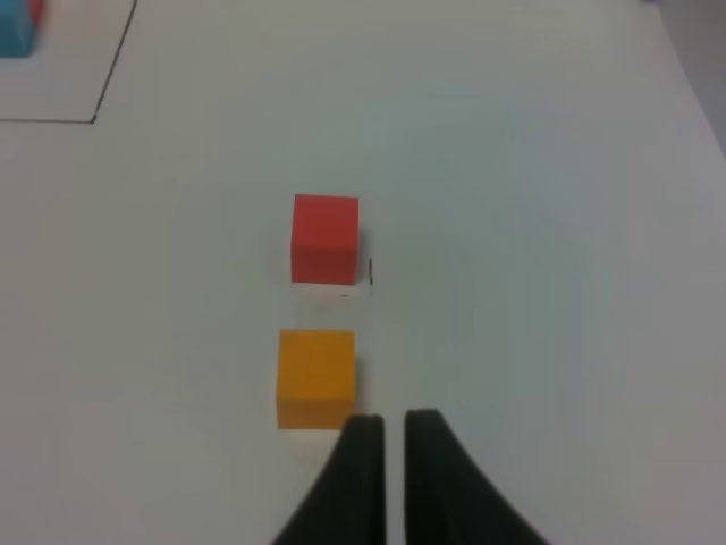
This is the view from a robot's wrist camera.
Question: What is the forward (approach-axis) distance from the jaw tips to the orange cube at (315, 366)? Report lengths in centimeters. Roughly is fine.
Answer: 21 cm

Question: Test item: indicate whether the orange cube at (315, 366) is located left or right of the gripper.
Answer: Left

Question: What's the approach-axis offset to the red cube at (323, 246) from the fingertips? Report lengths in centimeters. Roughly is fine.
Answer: 28 cm

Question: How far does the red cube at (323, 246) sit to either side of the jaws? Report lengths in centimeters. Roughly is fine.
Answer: Left by 2 cm

